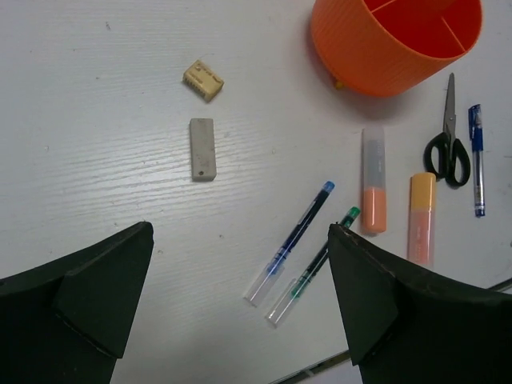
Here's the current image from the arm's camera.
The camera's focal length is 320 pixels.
Laterally, the blue pen located at <274, 268> lies away from the gripper tips by 0.028 m to the right.
The grey eraser located at <202, 127> is positioned to the gripper's left.
The gap from the gripper tips to the scissors located at <450, 148> is around 0.345 m.
Seen from the camera, the orange-pink highlighter located at <422, 214> lies at a depth of 0.335 m.
The approach depth from the fingertips to the grey eraser located at <202, 127> is about 0.144 m.
